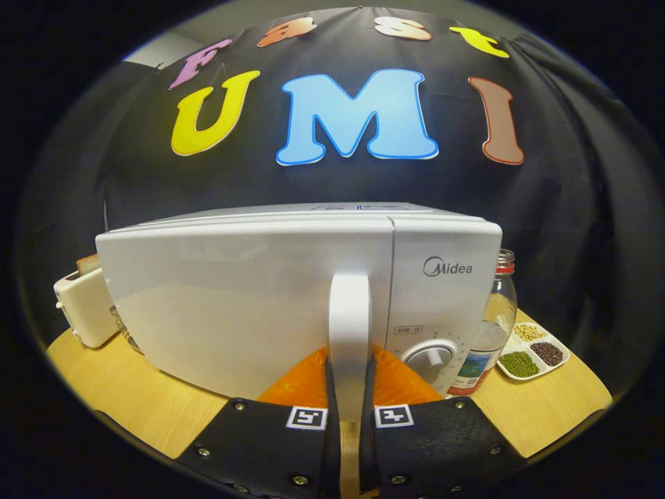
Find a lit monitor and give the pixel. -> I can't tell, because I don't see any lit monitor.
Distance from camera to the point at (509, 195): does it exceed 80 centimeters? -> No.
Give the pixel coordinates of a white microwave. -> (234, 305)
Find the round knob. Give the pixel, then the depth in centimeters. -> (431, 360), 12.0 centimeters
